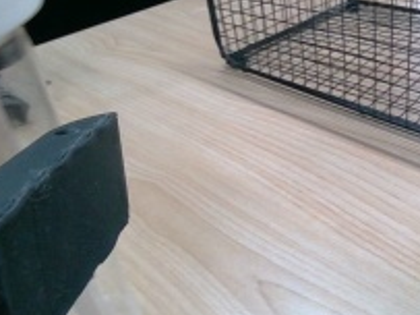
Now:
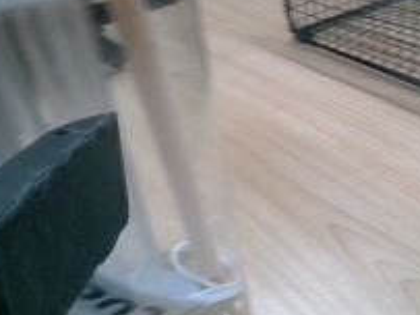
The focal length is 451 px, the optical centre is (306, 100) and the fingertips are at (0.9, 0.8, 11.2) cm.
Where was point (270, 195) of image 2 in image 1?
[192, 250]
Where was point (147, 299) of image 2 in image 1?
out of view
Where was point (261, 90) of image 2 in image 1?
[190, 125]
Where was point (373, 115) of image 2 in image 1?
[306, 145]
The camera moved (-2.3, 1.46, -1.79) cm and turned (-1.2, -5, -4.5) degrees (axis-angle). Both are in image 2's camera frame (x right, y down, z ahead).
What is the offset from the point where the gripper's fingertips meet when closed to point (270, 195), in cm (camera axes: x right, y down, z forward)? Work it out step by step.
Match in image 1: (192, 250)
Lens distortion: small
Corrected for the turn = (192, 250) rotated by (1.2, 5, 4.5) degrees = (223, 229)
Parallax in x = 223 - 270 = -47 px
Pixels from centre = 223 - 306 = -83 px
Depth = (focal length * move right - pixels from centre * move ahead) / parallax = (451 * (-2.3) - (-83) * (-1.79)) / (-47) = (-1037.3 - 148.57) / (-47) = -1185.87 / (-47) = 25.2 cm
Right of the camera = (x - centre x) * depth / focal length = (270 - 306) * 25.2 / 451 = -2.0 cm
Down from the camera = (y - centre y) * depth / focal length = (195 - 100) * 25.2 / 451 = 5.3 cm
Offset = (right, down, depth) - fingertips = (-2.0, 5.3, 25.2) - (0.9, 0.8, 11.2) = (-2.9, 4.5, 14.0) cm
Is that point where the fingertips would close? no
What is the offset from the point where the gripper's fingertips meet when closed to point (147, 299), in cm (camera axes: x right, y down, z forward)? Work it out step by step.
Match in image 1: out of view, so can't triangulate
Depth ≈ 14.5 cm
Right of the camera = (x - centre x) * depth / focal length = (147 - 306) * 14.5 / 451 = -5.1 cm
Down from the camera = (y - centre y) * depth / focal length = (299 - 100) * 14.5 / 451 = 6.4 cm
Offset = (right, down, depth) - fingertips = (-5.1, 6.4, 14.5) - (0.9, 0.8, 11.2) = (-6.0, 5.6, 3.3) cm
Is that point where the fingertips would close? no
